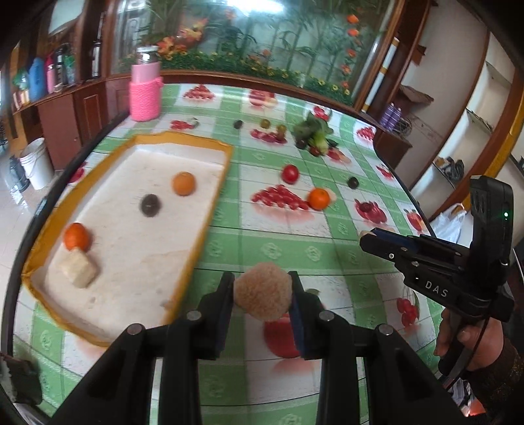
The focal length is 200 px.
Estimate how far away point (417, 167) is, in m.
1.239
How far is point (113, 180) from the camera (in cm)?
24.0
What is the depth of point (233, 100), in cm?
50.3
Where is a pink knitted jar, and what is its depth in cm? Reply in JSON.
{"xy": [144, 95], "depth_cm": 31.8}
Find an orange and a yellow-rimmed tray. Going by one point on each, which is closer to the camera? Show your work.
Orange: pixel (319, 199), depth ≈ 29.1 cm
Yellow-rimmed tray: pixel (146, 259), depth ≈ 18.9 cm
Comparison: 18.9 < 29.1
Closer: yellow-rimmed tray
